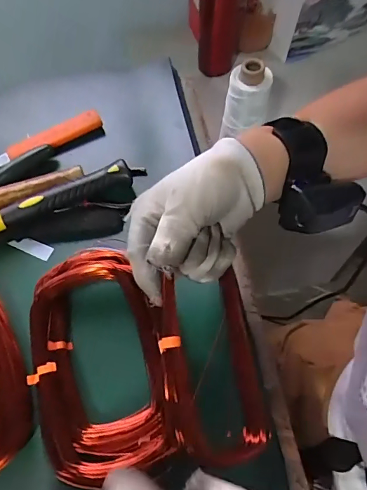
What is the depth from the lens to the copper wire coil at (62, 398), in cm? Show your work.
Edge pixels: (63, 261), (100, 487)
True size across the view ≈ 19.6 cm
Size in pixels = √((100 - 63)² + (487 - 261)²) = 229 px
Focal length ≈ 390 px
Distance from the camera = focal length × true size / size in pixels = 390 × 19.6 / 229 = 33.4 cm
